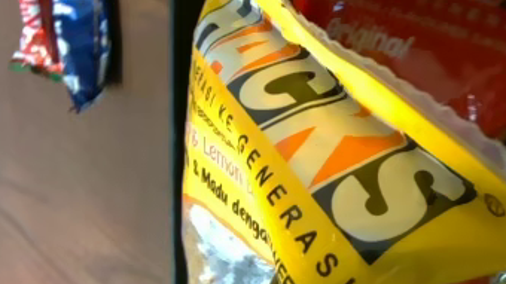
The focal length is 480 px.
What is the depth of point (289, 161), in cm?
9.3
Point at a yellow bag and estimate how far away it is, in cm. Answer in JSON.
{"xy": [343, 171], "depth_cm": 8.9}
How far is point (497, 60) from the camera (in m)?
0.126
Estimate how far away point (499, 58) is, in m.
0.126
